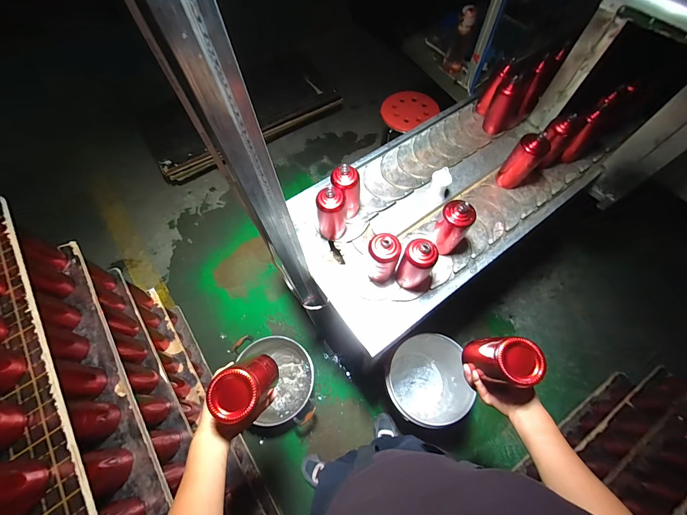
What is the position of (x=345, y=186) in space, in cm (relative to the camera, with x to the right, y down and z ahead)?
(0.6, -19.6, 82.0)

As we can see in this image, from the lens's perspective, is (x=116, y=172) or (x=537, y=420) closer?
(x=537, y=420)

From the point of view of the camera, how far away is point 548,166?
1.048 m

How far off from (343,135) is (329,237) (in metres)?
1.455

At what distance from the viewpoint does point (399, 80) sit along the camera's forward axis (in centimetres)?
198.1

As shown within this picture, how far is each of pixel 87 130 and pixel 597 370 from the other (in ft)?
9.889

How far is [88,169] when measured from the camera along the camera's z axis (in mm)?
1762

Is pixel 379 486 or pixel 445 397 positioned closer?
pixel 379 486

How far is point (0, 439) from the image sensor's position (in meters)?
0.467

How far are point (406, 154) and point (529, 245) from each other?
0.844 m

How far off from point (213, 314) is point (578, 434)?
70.61 inches

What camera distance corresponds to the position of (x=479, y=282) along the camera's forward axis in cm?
163.8

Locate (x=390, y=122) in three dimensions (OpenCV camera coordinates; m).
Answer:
(0.251, -0.719, 1.593)

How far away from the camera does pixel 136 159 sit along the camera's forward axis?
6.503 ft

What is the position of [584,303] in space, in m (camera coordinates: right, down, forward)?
(1.136, 0.215, 1.409)

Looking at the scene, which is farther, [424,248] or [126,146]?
[126,146]

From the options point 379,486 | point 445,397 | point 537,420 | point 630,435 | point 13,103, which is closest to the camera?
point 379,486

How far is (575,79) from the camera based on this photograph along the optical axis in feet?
3.180

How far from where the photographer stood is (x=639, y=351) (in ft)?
4.307

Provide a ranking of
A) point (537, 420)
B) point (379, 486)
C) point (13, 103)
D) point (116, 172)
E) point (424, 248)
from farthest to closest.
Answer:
point (116, 172) > point (13, 103) > point (424, 248) > point (537, 420) > point (379, 486)

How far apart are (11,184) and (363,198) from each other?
174.2 centimetres

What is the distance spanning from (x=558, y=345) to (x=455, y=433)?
65.9 centimetres

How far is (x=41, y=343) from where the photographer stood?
558 mm
